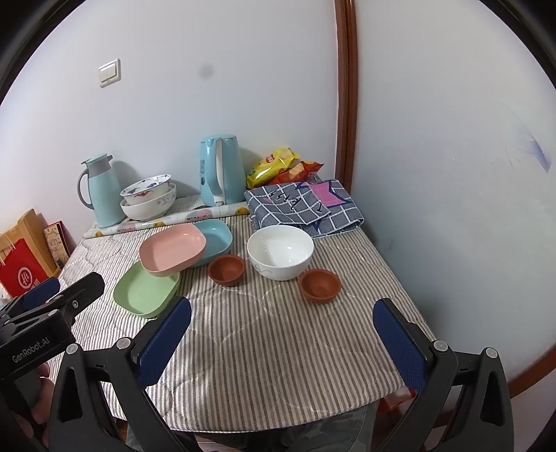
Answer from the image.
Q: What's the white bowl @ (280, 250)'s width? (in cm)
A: Roughly 11.8 centimeters.
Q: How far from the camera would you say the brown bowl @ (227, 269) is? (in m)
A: About 0.408 meters.
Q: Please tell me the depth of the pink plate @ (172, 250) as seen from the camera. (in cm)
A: About 41.7 centimeters from the camera.
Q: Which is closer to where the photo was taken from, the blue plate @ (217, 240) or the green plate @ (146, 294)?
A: The closer one is the green plate.
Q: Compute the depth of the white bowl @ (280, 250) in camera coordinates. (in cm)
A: Looks like 43.3 centimeters.
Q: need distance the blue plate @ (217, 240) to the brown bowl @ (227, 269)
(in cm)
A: It comes to 10.8 centimeters.
